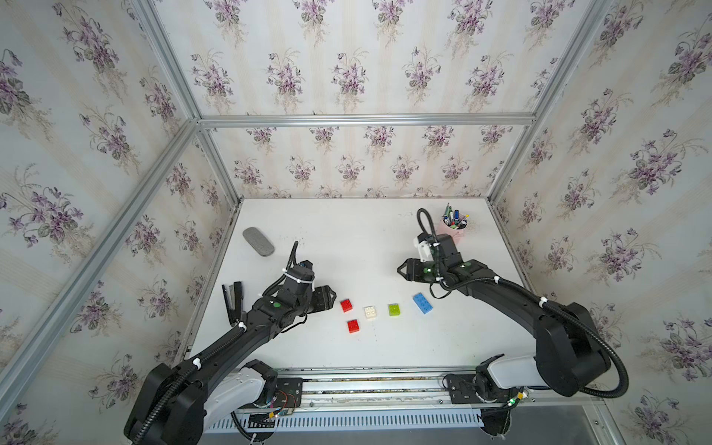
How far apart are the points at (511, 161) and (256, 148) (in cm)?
101.9
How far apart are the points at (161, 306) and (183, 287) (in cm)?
10.9
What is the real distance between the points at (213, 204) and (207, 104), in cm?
37.3
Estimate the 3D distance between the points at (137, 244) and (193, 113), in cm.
46.7
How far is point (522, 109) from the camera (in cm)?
96.4
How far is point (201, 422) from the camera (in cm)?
45.1
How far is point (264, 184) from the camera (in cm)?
119.5
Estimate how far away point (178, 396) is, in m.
0.39
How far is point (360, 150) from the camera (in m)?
1.09
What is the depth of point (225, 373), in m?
0.48
